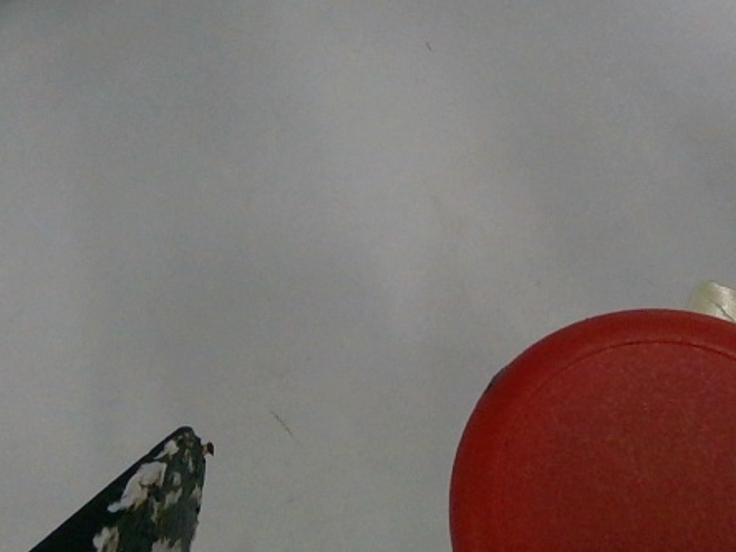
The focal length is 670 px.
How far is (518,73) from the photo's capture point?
18.3 cm

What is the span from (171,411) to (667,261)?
0.398 feet

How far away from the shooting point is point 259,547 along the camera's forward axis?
0.141 metres

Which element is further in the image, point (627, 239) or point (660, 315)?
point (627, 239)

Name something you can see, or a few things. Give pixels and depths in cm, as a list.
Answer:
- red cap (683, 499): 6.2 cm

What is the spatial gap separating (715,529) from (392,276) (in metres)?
0.110

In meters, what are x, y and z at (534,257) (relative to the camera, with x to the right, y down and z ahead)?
(0.038, -0.004, 0.152)

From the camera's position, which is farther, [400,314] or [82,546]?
[400,314]

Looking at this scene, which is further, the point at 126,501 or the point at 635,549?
the point at 126,501

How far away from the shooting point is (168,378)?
0.171 m

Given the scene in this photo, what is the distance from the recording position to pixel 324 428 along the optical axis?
0.150 metres

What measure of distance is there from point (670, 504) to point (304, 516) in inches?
3.73

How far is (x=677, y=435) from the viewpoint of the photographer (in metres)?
0.063

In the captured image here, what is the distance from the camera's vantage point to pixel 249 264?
7.12 inches

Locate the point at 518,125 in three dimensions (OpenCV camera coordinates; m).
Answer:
(0.039, -0.040, 0.174)

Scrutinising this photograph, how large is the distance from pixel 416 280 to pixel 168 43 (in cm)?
14.4

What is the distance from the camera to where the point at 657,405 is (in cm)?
6.4

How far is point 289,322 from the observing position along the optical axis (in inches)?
6.58
